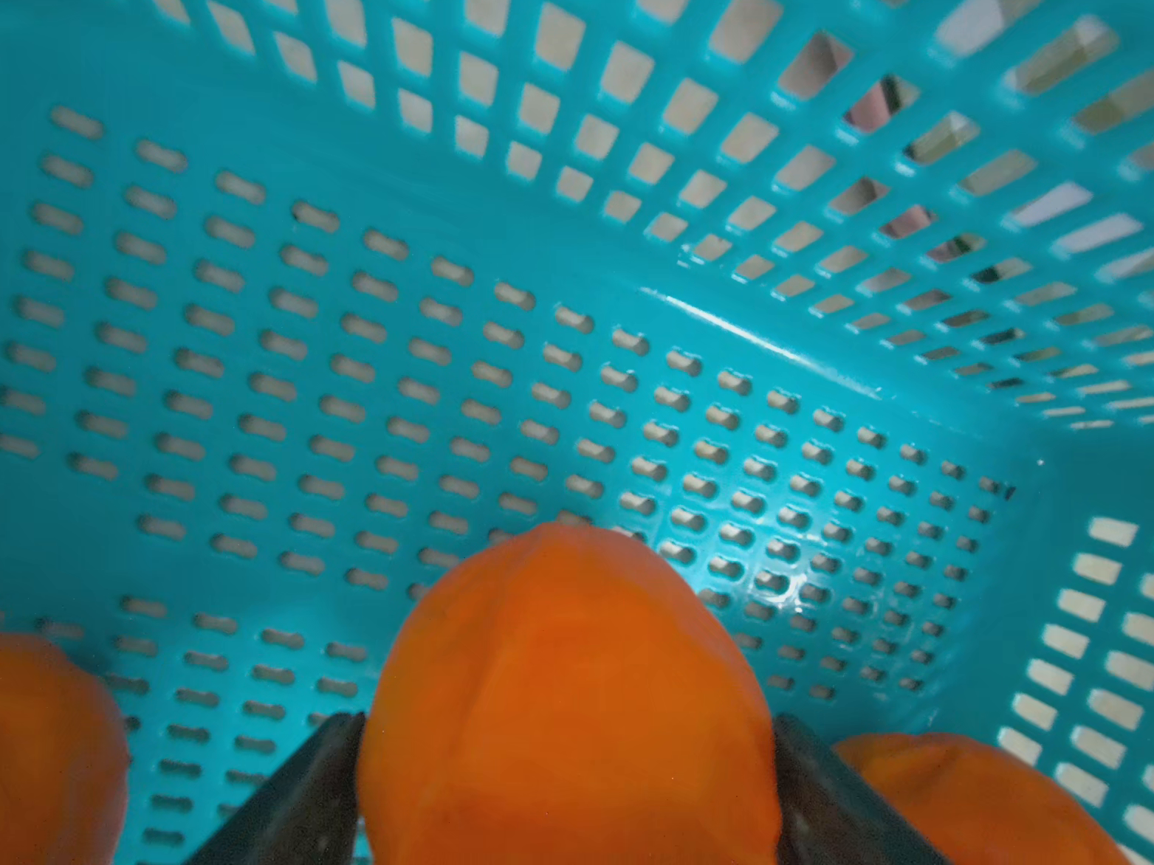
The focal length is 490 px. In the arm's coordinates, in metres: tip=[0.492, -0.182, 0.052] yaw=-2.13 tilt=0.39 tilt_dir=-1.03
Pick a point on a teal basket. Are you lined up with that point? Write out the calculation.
Teal basket: at (311, 282)
Where the gripper would land: (523, 639)
Gap right in the picture ≈ -0.046 m
Gap up in the picture ≈ 0.082 m
Picture right, in the arm's axes = (cos(yaw), sin(yaw)) = (cos(-2.13), sin(-2.13)) = (-0.531, -0.848)
Picture up, in the arm's axes = (-sin(yaw), cos(yaw)) = (0.848, -0.531)
Move = gap right × picture right + gap up × picture up = -0.046 × (-0.531, -0.848) + 0.082 × (0.848, -0.531) = (0.094, -0.005) m
New position = tip + move = (0.492, -0.182) + (0.094, -0.005) = (0.586, -0.187) m
Length of the move = √(0.094² + (-0.005)²) = 0.094 m
Lined up (within 0.02 m)? 0.094 ≥ 0.02, so no
